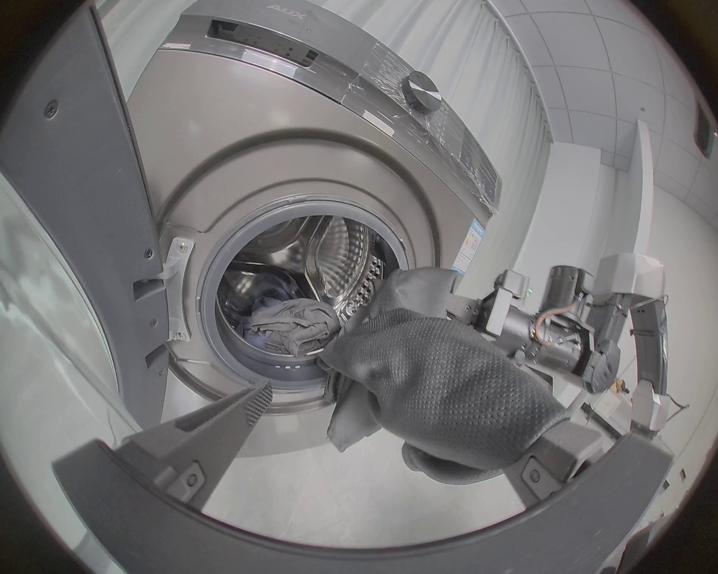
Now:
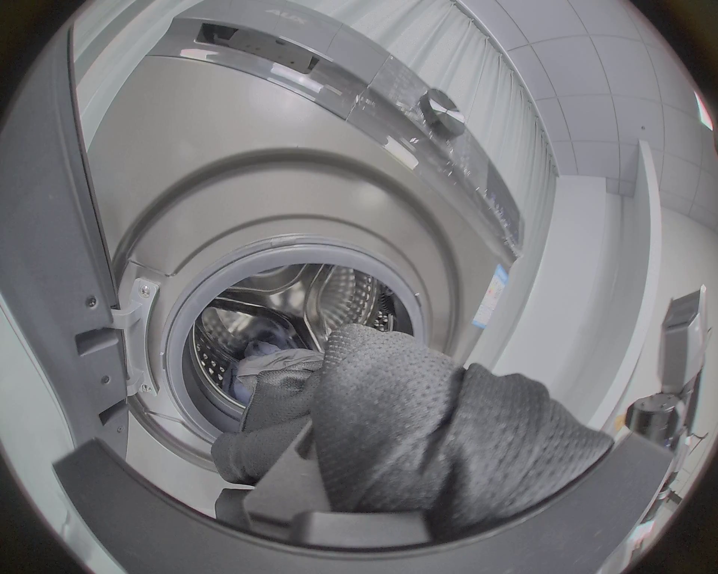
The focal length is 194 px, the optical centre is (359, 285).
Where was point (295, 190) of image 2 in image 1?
[303, 160]
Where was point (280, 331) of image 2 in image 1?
[283, 286]
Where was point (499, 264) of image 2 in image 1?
[475, 219]
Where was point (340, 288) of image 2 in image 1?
[334, 246]
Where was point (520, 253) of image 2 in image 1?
[495, 209]
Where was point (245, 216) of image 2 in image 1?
[266, 181]
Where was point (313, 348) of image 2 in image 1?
[314, 298]
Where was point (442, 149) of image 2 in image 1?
[420, 122]
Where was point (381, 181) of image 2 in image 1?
[370, 150]
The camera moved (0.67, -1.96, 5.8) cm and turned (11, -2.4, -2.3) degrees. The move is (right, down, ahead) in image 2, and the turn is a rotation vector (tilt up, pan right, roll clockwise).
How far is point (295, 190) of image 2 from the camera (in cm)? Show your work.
Same point in image 1: (303, 160)
Lens distortion: too large to triangulate
Depth ≈ 14.9 cm
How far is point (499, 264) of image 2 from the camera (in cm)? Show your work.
Same point in image 1: (475, 219)
Lens distortion: too large to triangulate
Depth ≈ 29.1 cm
